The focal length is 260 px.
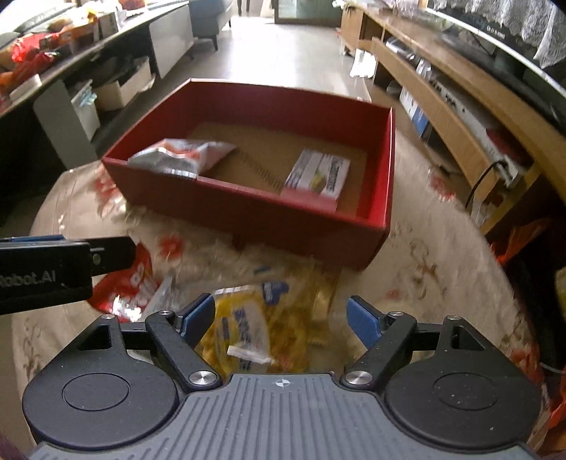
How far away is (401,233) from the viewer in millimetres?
251

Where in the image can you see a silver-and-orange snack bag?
(180, 156)

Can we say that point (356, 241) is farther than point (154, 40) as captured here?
No

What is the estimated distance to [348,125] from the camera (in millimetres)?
295

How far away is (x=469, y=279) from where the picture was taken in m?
0.22

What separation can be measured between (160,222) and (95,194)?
12.6 cm

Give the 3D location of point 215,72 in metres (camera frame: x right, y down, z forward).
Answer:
(-0.341, -0.846, 1.112)

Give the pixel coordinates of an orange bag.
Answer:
(520, 241)

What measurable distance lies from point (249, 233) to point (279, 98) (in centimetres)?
18.1

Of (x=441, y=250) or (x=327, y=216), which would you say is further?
(x=441, y=250)

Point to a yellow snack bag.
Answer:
[269, 329]

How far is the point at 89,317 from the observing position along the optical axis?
0.20 meters

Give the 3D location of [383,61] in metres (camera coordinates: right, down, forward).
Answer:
(0.290, -0.507, 0.589)

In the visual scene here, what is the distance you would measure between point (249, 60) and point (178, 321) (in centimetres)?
151.5

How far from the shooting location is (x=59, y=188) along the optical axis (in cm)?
28.8

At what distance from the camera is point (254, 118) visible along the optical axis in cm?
32.8

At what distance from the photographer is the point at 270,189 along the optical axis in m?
0.28

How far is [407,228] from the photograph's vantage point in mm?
254

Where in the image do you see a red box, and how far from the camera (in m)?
(248,209), 0.204 m

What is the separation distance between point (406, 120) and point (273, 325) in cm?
71.8

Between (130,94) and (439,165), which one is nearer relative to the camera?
(439,165)

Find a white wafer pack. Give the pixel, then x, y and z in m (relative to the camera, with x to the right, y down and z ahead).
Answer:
(318,175), at (0.037, -0.066, 0.266)
